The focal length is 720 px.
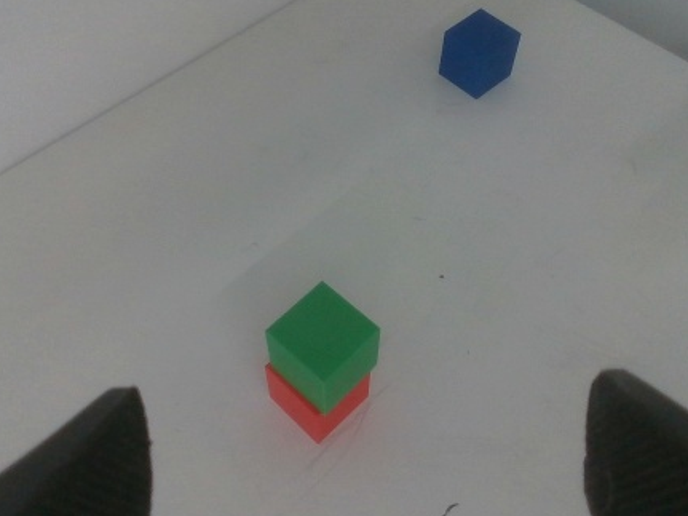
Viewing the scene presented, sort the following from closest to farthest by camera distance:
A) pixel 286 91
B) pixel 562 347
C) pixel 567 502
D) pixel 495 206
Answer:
pixel 567 502, pixel 562 347, pixel 495 206, pixel 286 91

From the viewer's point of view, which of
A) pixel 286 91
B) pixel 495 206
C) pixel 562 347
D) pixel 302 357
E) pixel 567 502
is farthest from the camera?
pixel 286 91

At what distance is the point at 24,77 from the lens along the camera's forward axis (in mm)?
594

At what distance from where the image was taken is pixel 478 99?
729 mm

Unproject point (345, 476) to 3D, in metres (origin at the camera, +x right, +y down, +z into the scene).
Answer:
(0.001, 0.151, 0.503)

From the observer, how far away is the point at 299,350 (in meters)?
0.435

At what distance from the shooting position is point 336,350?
435 mm

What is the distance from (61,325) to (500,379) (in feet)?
1.135

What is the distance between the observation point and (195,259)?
63.1cm

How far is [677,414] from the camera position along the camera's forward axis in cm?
9.9

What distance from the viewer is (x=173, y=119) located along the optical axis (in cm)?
72.2

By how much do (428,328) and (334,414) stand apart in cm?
12.5

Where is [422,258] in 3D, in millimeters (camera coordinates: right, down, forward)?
(67, 0, 619)

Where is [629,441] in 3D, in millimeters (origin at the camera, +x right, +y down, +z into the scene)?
(40, 26, 102)

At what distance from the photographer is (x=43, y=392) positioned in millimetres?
544

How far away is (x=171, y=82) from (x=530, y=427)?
0.493 metres

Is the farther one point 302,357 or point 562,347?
point 562,347

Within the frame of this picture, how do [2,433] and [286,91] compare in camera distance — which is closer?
[2,433]

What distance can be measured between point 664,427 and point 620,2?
874 millimetres

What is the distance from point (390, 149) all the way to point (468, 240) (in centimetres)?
13.4

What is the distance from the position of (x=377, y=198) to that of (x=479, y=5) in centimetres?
30.8

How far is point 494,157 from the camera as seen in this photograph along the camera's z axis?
0.680 metres

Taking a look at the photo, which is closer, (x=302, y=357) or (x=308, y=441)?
(x=302, y=357)
